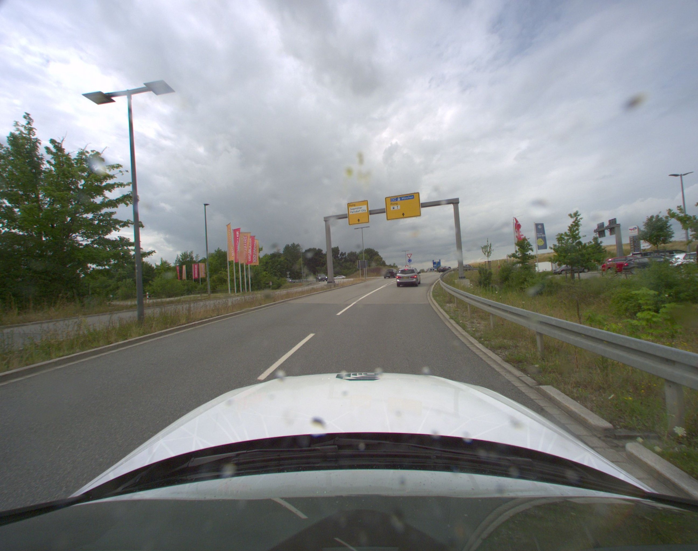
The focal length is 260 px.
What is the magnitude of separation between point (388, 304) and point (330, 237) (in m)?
14.2

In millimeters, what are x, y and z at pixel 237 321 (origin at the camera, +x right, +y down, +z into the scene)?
(-3794, 1551, 8540)

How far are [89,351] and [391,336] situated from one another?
6173mm

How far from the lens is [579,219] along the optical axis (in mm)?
18502

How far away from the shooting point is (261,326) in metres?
7.73

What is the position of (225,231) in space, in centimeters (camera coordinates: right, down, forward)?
(-1390, -458, 2835)

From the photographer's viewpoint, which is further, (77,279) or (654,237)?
(654,237)

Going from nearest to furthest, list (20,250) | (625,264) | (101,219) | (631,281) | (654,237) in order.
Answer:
1. (20,250)
2. (631,281)
3. (101,219)
4. (625,264)
5. (654,237)

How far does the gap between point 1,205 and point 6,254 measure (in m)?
4.08

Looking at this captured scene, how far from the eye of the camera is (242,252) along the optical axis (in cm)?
3394

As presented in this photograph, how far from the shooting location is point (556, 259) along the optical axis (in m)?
18.9

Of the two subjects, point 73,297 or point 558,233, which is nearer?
point 73,297

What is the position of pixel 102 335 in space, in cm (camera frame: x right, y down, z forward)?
(-634, 154, 658)

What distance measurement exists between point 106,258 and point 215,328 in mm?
13613

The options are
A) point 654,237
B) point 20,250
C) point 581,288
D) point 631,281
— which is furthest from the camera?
point 654,237

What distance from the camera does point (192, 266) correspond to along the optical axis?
73090 mm

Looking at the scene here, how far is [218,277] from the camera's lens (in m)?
53.7

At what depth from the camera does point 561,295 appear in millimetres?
19352

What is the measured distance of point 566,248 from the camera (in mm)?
18312

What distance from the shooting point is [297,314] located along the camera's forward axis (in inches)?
384

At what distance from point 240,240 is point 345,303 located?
26033 mm

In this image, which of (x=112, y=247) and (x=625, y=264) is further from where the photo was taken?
(x=625, y=264)

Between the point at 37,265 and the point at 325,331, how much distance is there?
610 inches
